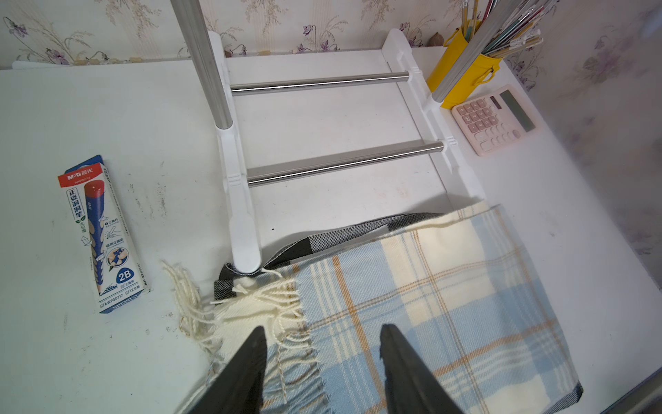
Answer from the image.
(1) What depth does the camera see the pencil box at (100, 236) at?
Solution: about 28.4 cm
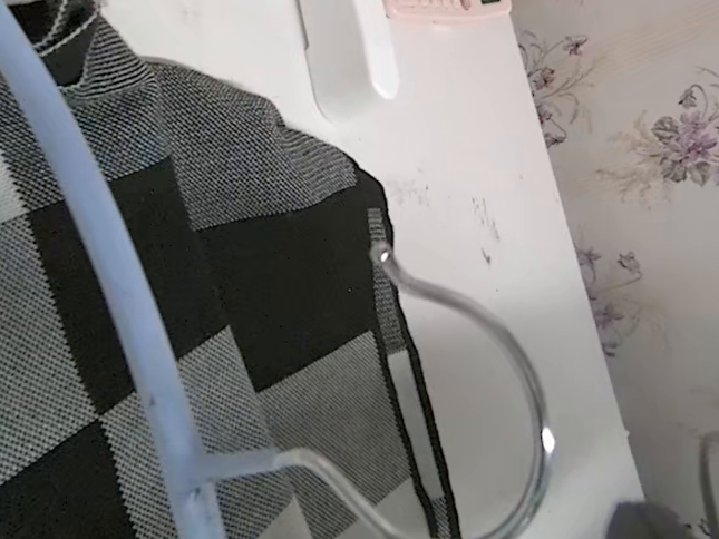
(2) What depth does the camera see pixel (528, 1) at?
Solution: about 81.5 cm
